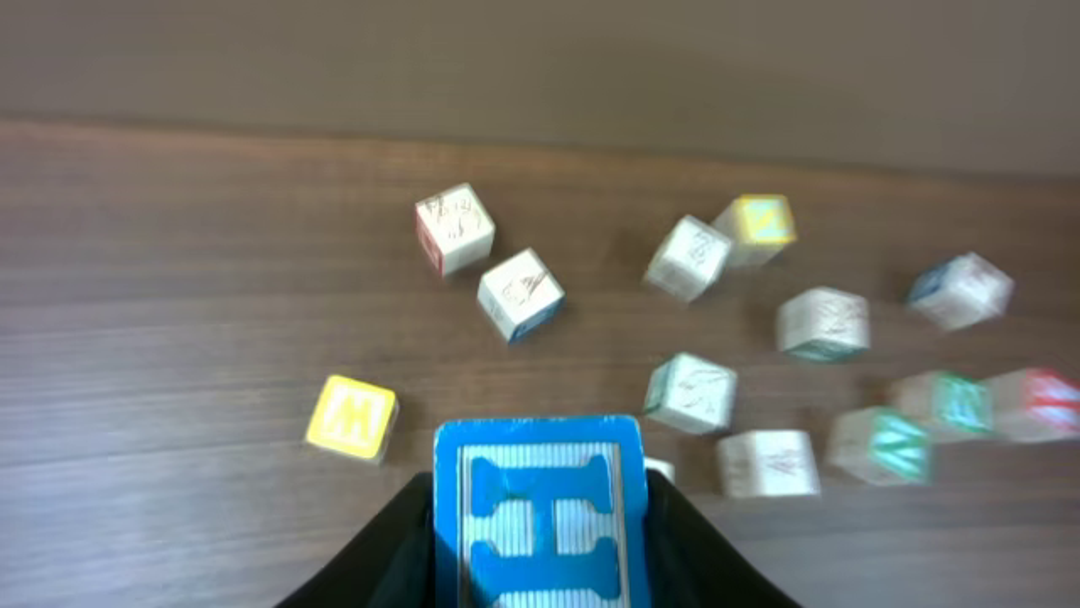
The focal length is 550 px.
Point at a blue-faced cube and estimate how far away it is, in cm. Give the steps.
Location: (962, 293)
Endpoints: (942, 325), (983, 261)
Size in pixels = √((983 − 942)² + (325 − 261)²) = 76 px
Physical size ≈ 4.4 cm
Distance = focal length × physical size ÷ size in pixels = 550 × 4.4 ÷ 76 = 31.8 cm
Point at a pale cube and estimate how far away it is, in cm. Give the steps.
Location: (692, 254)
Endpoints: (670, 293), (710, 227)
Size in pixels = √((710 − 670)² + (293 − 227)²) = 77 px
Physical size ≈ 4.3 cm
Distance = focal length × physical size ÷ size in pixels = 550 × 4.3 ÷ 77 = 30.7 cm
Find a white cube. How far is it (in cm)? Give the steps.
Location: (518, 296)
Endpoints: (489, 315), (549, 274)
Size in pixels = √((549 − 489)² + (315 − 274)²) = 73 px
Physical size ≈ 3.7 cm
Distance = focal length × physical size ÷ size in pixels = 550 × 3.7 ÷ 73 = 27.9 cm
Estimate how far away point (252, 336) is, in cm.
27.2
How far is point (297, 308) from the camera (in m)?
0.281
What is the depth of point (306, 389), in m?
0.267
